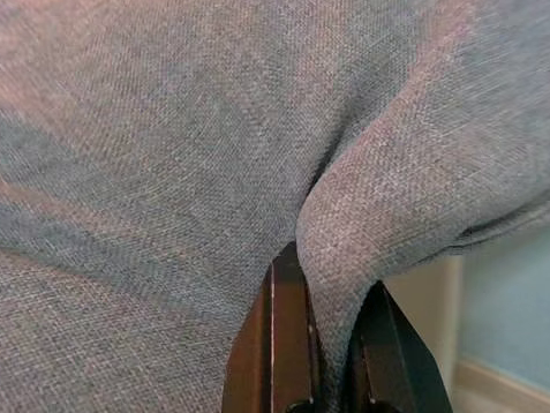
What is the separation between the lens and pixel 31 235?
0.097 meters

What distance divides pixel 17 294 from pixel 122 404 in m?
0.030

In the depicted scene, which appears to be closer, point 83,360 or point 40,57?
point 83,360

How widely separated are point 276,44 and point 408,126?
4.3cm

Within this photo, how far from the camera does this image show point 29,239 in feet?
0.317

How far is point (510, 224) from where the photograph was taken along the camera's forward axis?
96mm

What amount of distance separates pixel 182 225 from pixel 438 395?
0.195 feet

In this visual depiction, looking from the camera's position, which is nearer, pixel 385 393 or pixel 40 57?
pixel 385 393

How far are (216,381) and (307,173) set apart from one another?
0.047 m

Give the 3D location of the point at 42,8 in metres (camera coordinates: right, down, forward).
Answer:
(-0.062, -0.052, 0.122)

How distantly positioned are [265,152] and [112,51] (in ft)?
0.146

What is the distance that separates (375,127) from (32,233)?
0.073m

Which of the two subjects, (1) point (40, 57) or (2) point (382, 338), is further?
(1) point (40, 57)

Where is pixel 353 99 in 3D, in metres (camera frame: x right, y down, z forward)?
(0.018, -0.024, 0.105)

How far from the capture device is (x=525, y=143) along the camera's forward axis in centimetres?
8.9

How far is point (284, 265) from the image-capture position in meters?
0.079

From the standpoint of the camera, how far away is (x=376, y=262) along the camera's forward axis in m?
0.075

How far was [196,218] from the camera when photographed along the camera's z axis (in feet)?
0.335

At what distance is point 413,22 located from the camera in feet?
0.355

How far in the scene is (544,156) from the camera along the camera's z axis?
89 millimetres

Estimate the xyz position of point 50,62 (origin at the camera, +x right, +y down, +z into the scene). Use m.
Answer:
(-0.056, -0.036, 0.115)
